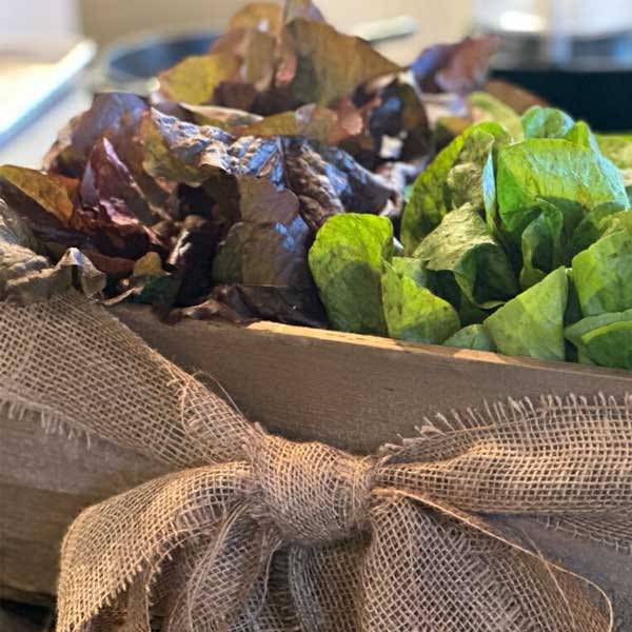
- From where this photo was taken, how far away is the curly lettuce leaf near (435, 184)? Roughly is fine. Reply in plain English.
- The curly lettuce leaf near (435, 184) is at a depth of 756 millimetres.
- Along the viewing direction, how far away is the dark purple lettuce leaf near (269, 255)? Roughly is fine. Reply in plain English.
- The depth of the dark purple lettuce leaf near (269, 255) is 706 millimetres.
